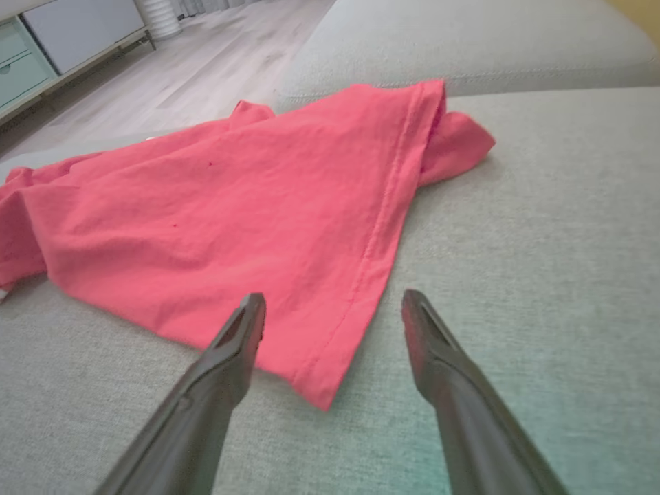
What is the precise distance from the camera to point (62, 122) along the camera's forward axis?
6.000 feet

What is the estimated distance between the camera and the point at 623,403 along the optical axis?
118mm

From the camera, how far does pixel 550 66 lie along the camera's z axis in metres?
0.432

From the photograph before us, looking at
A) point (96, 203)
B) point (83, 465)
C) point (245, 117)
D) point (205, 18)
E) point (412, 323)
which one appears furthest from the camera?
point (205, 18)

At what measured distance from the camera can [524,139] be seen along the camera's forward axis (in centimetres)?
24.6

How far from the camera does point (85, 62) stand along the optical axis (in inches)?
82.24

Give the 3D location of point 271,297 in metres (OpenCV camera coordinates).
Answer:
(-0.029, 0.025, 0.167)

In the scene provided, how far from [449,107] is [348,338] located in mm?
261

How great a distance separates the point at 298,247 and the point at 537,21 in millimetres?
529

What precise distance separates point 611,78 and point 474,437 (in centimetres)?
54.0

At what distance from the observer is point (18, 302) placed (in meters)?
0.221

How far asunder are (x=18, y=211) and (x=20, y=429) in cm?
13.2

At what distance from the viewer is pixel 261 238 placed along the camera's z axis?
0.628 feet

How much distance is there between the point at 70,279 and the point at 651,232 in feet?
1.062

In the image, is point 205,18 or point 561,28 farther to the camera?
point 205,18

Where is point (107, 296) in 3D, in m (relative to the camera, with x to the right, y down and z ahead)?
(-0.128, 0.028, 0.191)

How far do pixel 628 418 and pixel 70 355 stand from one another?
26.2 cm

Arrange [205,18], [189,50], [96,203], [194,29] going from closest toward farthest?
[96,203]
[189,50]
[194,29]
[205,18]

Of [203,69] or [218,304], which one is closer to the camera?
[218,304]

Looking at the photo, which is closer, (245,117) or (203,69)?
(245,117)

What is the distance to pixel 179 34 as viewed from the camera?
2876 mm

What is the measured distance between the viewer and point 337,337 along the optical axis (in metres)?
0.144

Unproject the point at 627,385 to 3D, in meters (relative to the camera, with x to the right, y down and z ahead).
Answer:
(0.114, 0.052, 0.122)
